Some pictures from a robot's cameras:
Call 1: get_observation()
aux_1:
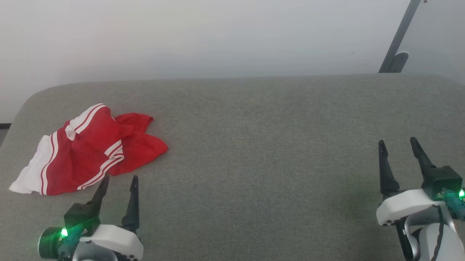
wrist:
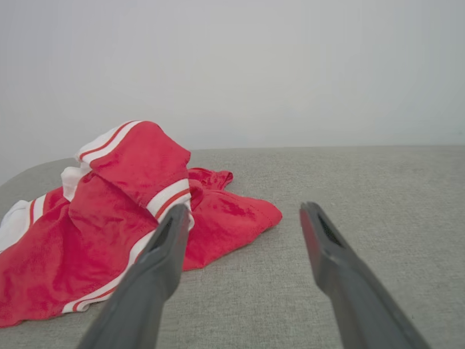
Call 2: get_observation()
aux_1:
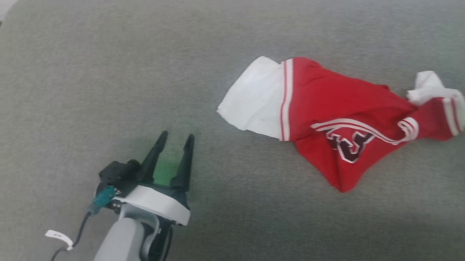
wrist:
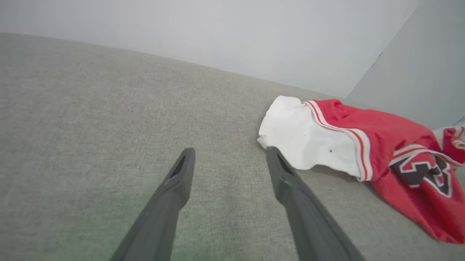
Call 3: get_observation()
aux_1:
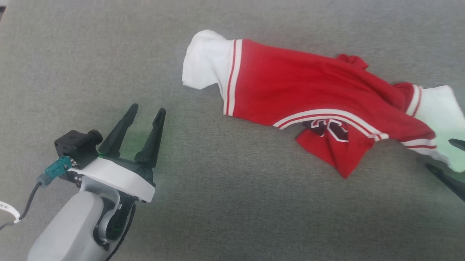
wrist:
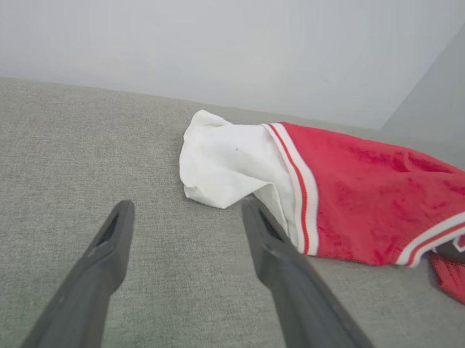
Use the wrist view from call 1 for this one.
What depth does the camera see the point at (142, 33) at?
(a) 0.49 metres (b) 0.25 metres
a

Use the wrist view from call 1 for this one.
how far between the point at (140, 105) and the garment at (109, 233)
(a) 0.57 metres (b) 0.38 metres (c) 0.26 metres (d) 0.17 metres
b

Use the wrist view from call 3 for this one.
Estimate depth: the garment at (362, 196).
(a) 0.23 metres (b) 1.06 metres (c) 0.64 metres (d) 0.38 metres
a

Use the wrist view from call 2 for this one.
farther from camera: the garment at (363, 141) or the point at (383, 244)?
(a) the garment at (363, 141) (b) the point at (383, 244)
a

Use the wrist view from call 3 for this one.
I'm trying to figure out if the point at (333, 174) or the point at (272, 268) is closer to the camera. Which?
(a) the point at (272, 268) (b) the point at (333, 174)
a

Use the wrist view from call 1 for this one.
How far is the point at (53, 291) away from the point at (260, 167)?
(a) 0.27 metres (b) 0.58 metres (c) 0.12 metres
a

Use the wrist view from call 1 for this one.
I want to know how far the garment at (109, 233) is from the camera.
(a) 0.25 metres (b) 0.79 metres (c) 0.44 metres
a

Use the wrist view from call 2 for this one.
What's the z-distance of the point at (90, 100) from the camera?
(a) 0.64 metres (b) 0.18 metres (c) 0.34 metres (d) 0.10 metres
b

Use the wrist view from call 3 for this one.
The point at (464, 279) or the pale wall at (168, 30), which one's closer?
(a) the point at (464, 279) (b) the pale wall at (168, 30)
a

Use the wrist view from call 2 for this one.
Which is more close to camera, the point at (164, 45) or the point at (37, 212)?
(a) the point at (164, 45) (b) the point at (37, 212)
b

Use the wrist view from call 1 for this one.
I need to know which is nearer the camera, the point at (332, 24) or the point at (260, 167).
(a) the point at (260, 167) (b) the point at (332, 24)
a

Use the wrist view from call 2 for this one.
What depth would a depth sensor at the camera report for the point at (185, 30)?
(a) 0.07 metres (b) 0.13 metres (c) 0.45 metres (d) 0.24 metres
c

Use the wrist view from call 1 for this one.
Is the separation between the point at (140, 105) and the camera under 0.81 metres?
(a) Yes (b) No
a

